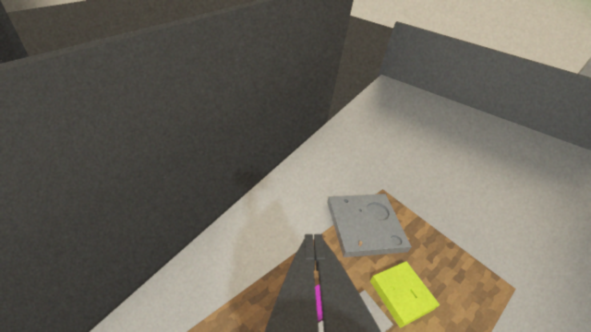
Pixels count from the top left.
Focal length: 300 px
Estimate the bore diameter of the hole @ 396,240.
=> 23 millimetres.
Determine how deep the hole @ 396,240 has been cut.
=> 7 millimetres.
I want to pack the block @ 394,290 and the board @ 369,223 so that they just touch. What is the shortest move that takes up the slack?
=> 30 millimetres.
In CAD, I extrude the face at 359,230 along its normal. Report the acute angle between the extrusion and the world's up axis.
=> 0°.
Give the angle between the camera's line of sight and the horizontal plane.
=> 42°.
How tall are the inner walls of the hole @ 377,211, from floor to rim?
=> 9 millimetres.
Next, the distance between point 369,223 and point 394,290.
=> 140 millimetres.
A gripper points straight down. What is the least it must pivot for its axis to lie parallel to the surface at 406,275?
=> 90°.
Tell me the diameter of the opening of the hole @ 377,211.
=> 50 millimetres.
